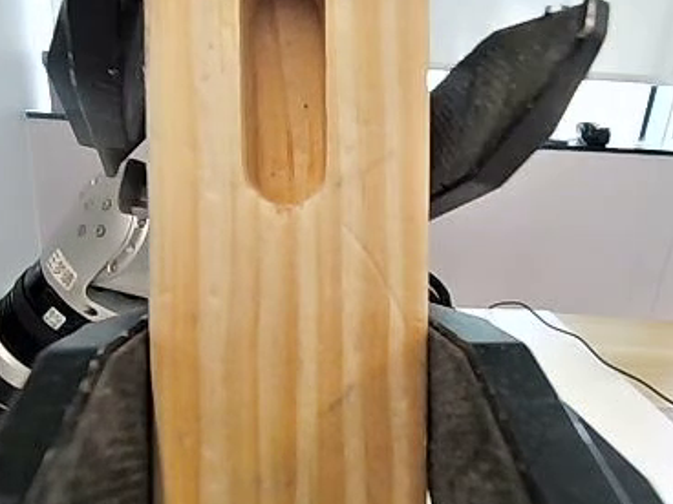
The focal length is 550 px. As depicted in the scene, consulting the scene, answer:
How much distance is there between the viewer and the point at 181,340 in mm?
79

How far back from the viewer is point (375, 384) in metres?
0.082

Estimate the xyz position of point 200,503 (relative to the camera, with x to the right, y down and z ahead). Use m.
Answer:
(-0.020, 0.037, 0.078)

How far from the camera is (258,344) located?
81 mm

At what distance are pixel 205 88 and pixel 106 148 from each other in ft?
0.144

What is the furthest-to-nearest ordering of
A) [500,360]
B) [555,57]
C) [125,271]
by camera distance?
[125,271], [555,57], [500,360]

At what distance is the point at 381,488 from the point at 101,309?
0.190m

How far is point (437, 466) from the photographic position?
0.080 meters

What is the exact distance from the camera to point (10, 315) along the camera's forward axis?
0.257m

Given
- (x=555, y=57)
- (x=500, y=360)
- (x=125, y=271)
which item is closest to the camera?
(x=500, y=360)

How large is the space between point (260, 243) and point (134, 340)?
0.92 inches

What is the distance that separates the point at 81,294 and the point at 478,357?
0.209m

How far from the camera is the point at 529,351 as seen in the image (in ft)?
0.248

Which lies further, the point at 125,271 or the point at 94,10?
the point at 125,271

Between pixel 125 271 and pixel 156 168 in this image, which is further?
pixel 125 271

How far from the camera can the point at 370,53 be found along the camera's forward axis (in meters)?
0.088

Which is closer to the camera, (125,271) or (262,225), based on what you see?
(262,225)

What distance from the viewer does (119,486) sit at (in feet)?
0.224

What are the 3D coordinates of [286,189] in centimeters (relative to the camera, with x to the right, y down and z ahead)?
(-0.8, -1.0, 9.1)

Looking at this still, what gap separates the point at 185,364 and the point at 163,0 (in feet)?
0.179

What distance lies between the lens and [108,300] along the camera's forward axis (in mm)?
236

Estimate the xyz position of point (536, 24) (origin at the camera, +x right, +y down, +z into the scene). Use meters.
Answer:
(0.036, -0.041, 0.109)

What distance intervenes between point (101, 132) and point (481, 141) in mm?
76
